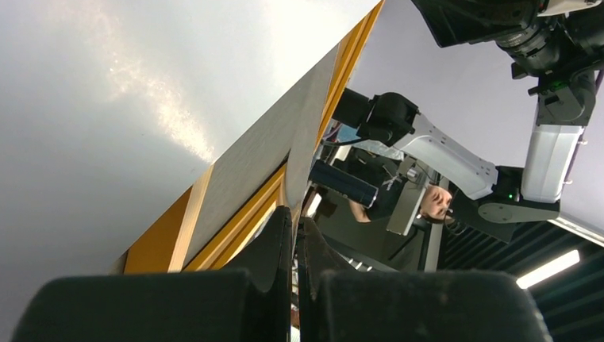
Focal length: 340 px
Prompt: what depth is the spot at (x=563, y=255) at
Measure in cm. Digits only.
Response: 281.2

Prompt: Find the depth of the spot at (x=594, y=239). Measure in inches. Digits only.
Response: 38.1

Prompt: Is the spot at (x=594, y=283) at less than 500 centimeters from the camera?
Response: yes

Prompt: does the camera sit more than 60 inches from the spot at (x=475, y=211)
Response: no

